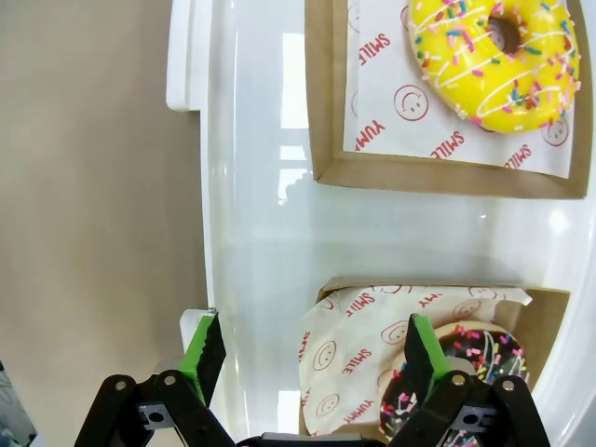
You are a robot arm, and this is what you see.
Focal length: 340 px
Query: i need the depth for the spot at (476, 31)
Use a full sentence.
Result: Relative to the camera, the spot at (476, 31) sits at a depth of 11.0 cm.
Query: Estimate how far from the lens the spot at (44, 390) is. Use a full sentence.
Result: The camera is separated from the spot at (44, 390) by 22.7 cm.
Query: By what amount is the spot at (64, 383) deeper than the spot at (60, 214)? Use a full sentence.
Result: The depth of the spot at (64, 383) exceeds that of the spot at (60, 214) by 4.1 cm.
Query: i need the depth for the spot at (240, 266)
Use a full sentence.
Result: Seen from the camera, the spot at (240, 266) lies at a depth of 17.2 cm.
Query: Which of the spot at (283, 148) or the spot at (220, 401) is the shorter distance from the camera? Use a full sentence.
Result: Between the spot at (283, 148) and the spot at (220, 401), the lens is nearest to the spot at (283, 148).
